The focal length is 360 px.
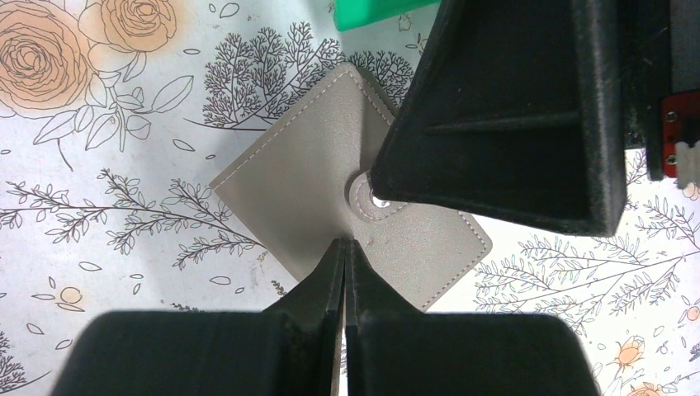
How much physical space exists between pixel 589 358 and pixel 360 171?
17.5 centimetres

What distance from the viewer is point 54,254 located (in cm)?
14.0

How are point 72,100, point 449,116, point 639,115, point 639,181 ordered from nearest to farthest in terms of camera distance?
1. point 639,115
2. point 449,116
3. point 72,100
4. point 639,181

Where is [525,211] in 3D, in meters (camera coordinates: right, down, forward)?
(0.042, 0.002, 0.085)

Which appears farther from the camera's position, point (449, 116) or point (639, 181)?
point (639, 181)

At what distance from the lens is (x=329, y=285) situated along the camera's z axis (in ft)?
0.308

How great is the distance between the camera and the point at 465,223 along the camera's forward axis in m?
0.158

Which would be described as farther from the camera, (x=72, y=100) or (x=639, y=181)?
(x=639, y=181)

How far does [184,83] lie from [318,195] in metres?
0.070

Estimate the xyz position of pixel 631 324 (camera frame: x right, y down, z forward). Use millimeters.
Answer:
(161, 71, 203)

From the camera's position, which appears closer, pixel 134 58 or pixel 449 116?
pixel 449 116

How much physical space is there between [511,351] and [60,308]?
177 millimetres

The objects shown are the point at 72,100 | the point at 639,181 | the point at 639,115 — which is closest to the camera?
the point at 639,115

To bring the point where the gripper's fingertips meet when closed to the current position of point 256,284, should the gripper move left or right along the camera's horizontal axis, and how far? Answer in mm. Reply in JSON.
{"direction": "left", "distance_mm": 40}

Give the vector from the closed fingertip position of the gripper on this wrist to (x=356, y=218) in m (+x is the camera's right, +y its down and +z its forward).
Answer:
(0.004, -0.012, 0.002)

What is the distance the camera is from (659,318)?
0.206 metres

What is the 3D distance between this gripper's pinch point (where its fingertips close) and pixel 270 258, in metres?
0.035

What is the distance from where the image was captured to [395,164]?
12.5 centimetres

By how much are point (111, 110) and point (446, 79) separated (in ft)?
0.414

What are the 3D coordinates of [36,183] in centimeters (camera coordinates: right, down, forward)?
(-12.2, -0.7, 13.6)

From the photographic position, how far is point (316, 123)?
0.143 meters

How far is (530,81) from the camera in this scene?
82 millimetres

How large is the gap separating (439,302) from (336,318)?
0.371 ft

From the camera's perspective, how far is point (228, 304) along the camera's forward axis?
6.16 inches

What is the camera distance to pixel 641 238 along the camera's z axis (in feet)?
0.642

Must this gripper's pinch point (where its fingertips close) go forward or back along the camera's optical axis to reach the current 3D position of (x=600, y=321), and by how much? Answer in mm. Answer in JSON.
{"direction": "forward", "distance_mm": 49}

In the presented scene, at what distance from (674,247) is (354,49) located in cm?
21.1
